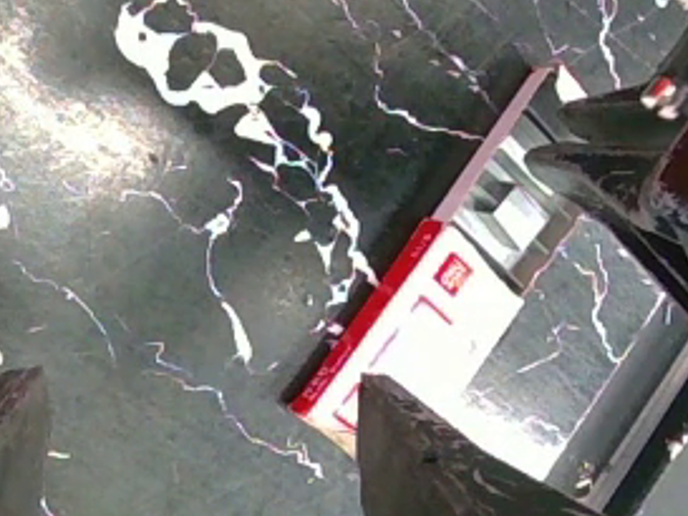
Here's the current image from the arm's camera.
The real-world distance between the spot at 633,348 and the spot at 162,132 is approximately 185 mm.
The spot at 162,132 and the spot at 396,424 differ in depth, and the closer of them is the spot at 396,424.
Out of the spot at 633,348 and the spot at 459,336, closest to the camera is the spot at 459,336.
In this image, the depth of the spot at 391,96 is roughly 280 mm.
The spot at 459,336 and the spot at 623,169 sit about 78 mm from each other.
Between the spot at 623,169 and the spot at 366,323, the object deeper in the scene is the spot at 366,323.
Measured in 3D, the distance from the spot at 366,323 to the spot at 396,424 is 157 mm.
